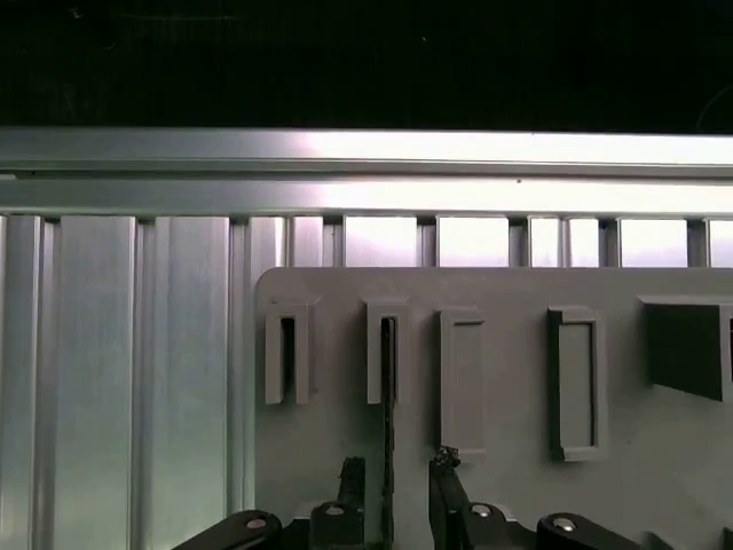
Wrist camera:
### What's the range from the camera to the grey holder at [310, 458]? Use cm. Return JSON.
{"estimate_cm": 18.3}

### Find the distance between point [641, 250] and the camera. Use cm. Return JSON.
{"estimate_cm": 19.5}

### which of point [647, 249] and point [372, 331] does the camera see from farther away
Return JSON.
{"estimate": "point [647, 249]"}

### I'd like to know how much farther point [110, 37] is than point [133, 342] from where the camera is. Use cm. Return JSON.
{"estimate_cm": 78.1}

